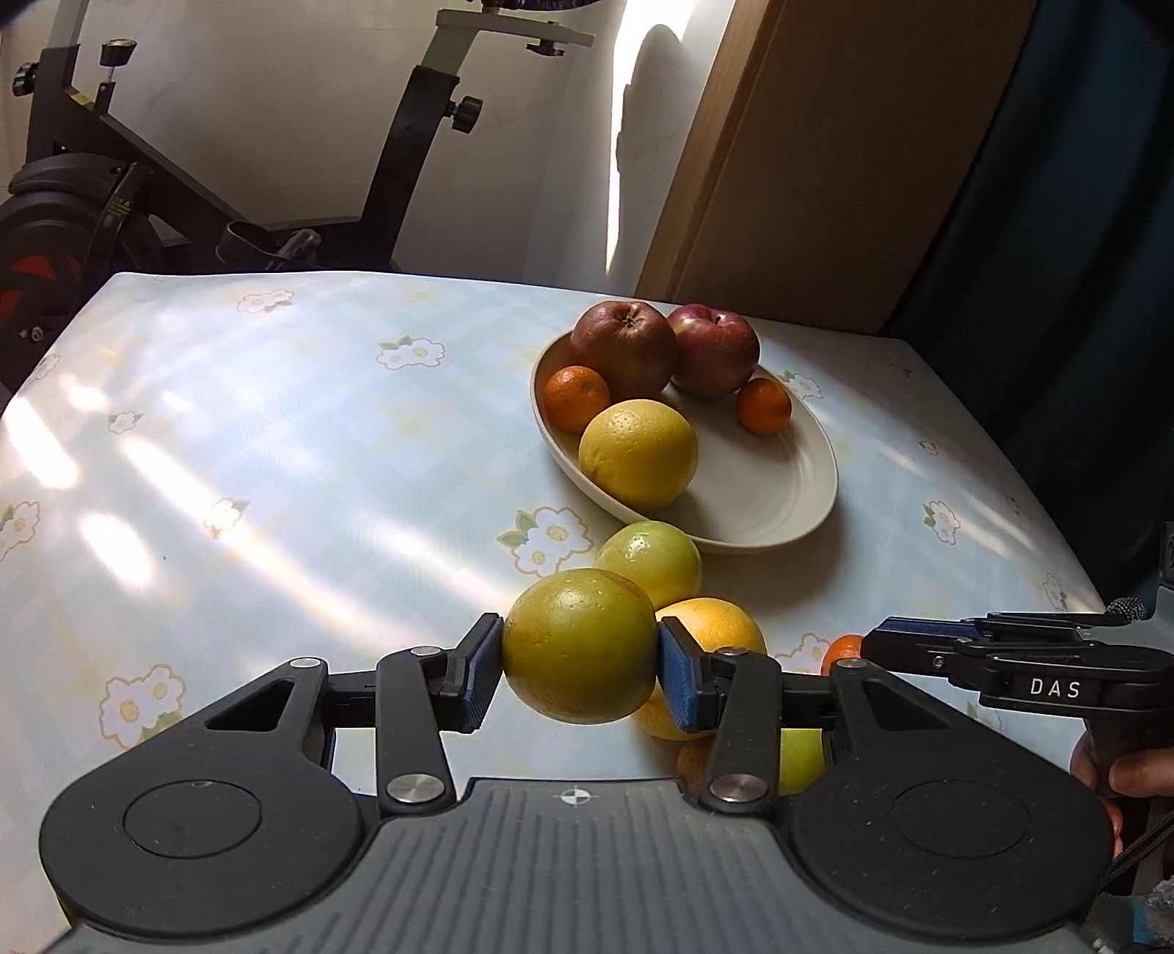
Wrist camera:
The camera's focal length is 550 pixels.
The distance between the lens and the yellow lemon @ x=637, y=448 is 24.9 centimeters.
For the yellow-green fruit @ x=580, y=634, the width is 3.8 centimeters.
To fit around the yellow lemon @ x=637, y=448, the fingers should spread 5.5 centimeters.
